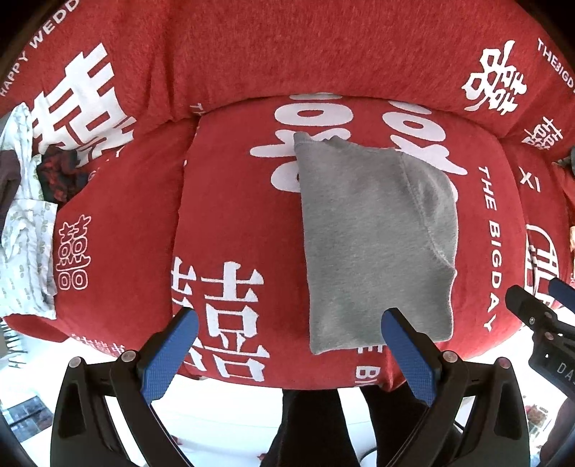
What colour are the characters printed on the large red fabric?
White
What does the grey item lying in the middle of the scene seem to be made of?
It seems to be made of soft fabric.
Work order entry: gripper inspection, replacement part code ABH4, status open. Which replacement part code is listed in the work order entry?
ABH4
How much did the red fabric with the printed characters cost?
The photo can't show its price.
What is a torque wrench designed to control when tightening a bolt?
It controls how much turning force is applied to the bolt.
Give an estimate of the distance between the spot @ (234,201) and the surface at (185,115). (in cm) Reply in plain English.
Close to 24.8 centimeters.
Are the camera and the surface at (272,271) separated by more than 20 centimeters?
Yes.
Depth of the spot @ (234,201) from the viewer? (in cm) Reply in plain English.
Roughly 33.7 centimeters from the viewpoint.
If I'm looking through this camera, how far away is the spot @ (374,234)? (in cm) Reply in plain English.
About 25.9 centimeters.
